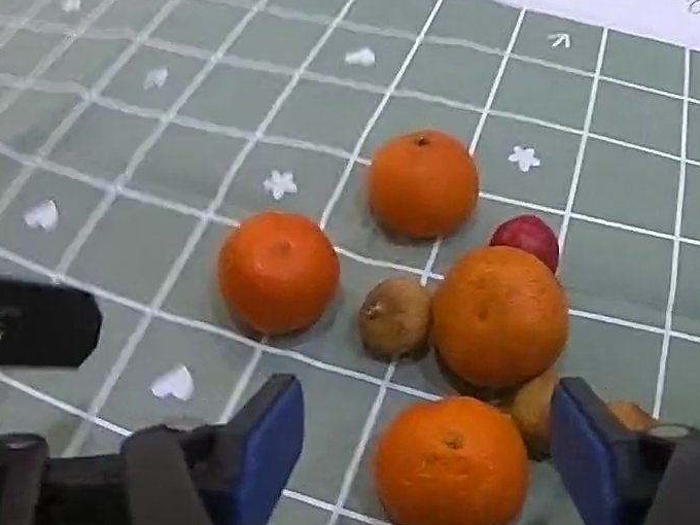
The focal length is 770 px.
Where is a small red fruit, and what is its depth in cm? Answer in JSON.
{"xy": [529, 234], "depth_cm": 28.0}
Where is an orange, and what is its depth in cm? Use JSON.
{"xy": [449, 466], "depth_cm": 20.9}
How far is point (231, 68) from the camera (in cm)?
37.9
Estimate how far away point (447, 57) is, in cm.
39.3
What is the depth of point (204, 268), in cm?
29.6
